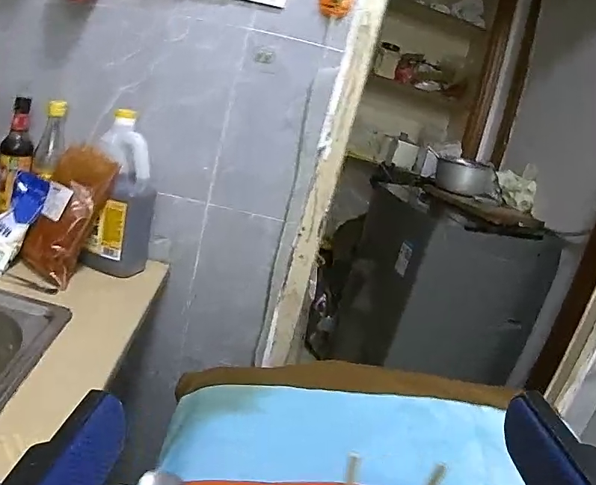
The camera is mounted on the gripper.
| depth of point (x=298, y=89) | 715 mm |
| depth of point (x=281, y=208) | 775 mm |
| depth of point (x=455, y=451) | 458 mm |
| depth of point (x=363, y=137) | 2035 mm |
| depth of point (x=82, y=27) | 653 mm |
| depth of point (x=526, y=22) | 1719 mm |
